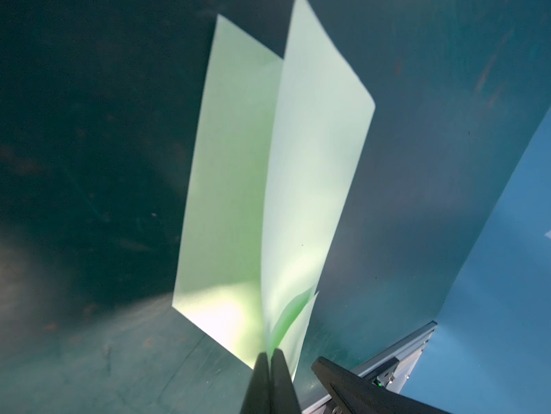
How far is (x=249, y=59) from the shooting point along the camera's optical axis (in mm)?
88

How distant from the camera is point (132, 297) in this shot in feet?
0.302

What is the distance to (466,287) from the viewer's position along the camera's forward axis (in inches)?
18.62

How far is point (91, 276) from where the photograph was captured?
0.081 m

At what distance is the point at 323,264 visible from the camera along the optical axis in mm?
168

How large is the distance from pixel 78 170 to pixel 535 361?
0.674m

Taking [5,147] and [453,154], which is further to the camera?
[453,154]

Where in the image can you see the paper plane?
[265,179]

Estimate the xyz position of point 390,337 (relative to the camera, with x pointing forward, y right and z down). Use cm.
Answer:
(35.7, 17.9, 19.1)

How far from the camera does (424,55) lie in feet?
0.491

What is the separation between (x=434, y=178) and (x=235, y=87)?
0.723 ft

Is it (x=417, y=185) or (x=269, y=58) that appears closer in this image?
(x=269, y=58)

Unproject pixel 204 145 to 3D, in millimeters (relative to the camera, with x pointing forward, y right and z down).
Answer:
(89, -27, -22)

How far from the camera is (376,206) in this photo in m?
0.183

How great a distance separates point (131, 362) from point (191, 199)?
78 millimetres

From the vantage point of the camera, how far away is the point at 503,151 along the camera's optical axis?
0.341 m

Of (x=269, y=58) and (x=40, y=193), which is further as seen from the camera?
(x=269, y=58)

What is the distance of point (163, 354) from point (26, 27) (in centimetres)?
12.3
